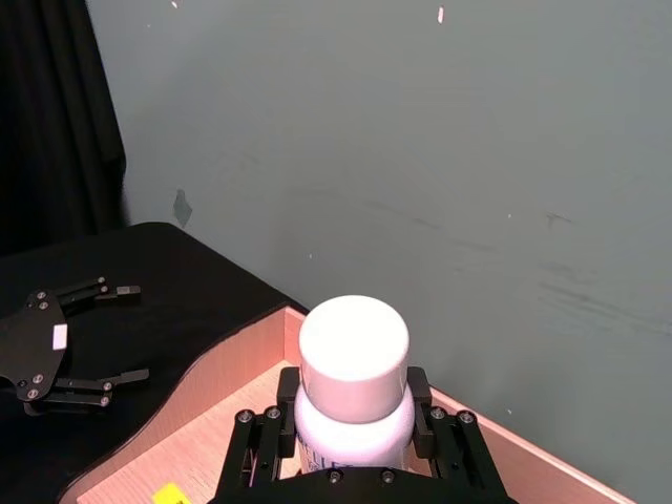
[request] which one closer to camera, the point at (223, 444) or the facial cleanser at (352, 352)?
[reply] The facial cleanser at (352, 352)
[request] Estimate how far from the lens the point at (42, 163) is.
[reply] 81.3 centimetres
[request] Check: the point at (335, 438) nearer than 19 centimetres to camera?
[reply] Yes
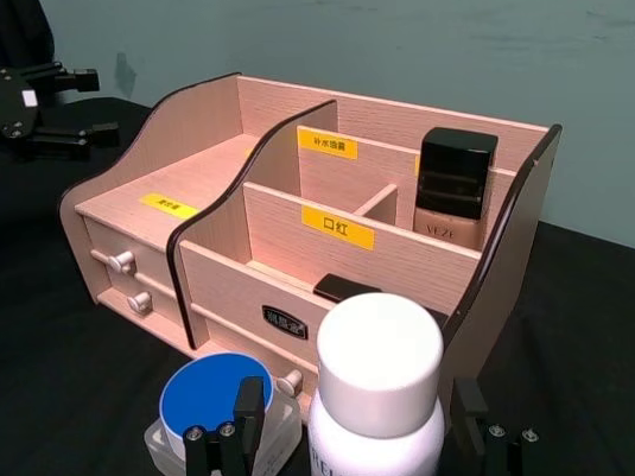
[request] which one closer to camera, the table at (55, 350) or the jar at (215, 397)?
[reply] The jar
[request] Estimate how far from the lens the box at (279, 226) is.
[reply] 30.1 centimetres
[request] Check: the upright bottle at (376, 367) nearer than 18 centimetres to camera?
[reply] Yes
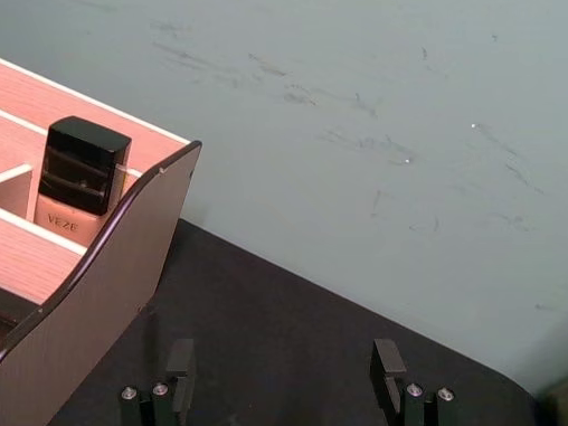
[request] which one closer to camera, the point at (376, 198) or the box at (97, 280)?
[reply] The box at (97, 280)
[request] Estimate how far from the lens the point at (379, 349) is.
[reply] 15.7 centimetres
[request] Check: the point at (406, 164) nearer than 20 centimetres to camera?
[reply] No
